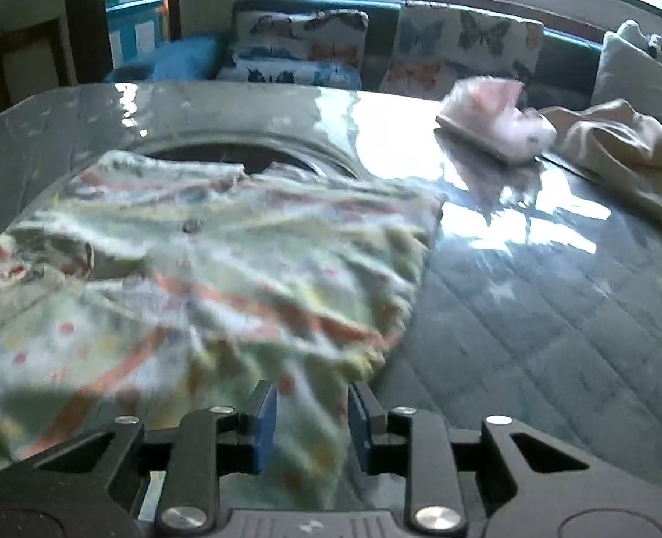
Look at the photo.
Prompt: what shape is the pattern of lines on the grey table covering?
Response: diamonds

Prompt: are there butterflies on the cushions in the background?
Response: yes, the light cushions at the back have butterflies on them.

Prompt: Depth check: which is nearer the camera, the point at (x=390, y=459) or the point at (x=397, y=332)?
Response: The point at (x=390, y=459).

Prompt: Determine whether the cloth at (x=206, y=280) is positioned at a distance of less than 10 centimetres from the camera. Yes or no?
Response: No.

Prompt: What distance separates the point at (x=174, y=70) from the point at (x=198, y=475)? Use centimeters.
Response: Approx. 170.7 centimetres.

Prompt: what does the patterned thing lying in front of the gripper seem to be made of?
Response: it looks like it's made of soft fabric.

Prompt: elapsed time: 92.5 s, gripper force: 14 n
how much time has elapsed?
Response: 92.5 s

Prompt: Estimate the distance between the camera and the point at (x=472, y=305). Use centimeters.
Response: Approx. 25.2 centimetres.

